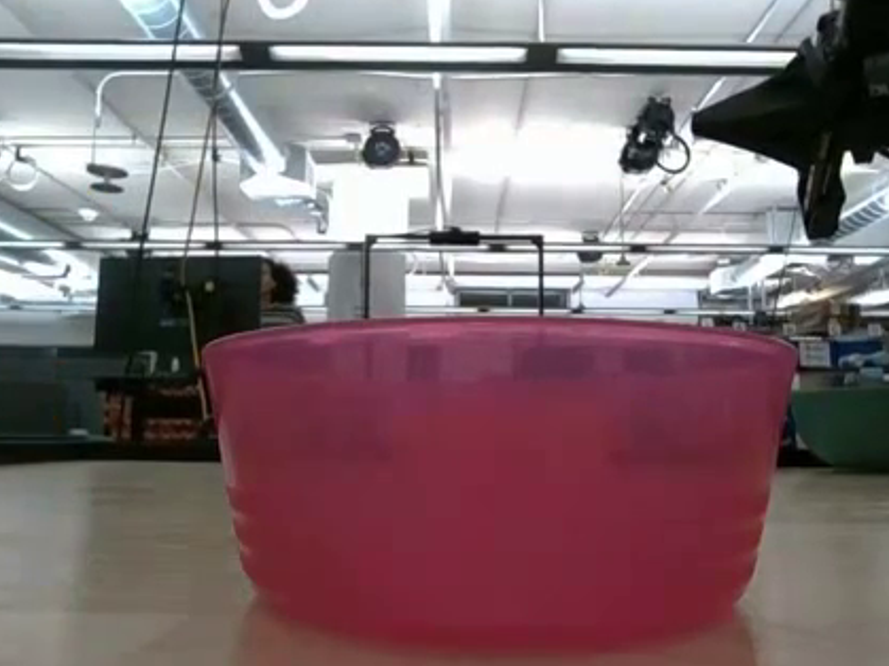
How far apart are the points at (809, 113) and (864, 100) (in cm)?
3.1
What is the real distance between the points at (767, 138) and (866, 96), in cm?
5.7
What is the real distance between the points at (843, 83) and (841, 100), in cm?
1.1
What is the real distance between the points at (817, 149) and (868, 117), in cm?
4.4
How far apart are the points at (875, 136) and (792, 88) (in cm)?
5.7
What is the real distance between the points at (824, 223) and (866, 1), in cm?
15.4
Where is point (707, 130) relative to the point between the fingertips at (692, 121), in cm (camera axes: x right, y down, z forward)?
0.8, 0.7, -0.5
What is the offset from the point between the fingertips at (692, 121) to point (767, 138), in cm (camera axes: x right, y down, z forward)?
4.0, 1.7, -2.0
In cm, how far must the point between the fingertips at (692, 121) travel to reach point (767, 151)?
5.1
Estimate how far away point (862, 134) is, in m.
0.41
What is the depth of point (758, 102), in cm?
43.0
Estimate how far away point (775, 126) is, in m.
0.42
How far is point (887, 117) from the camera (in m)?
0.40
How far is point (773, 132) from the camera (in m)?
0.44
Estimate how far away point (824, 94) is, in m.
0.41
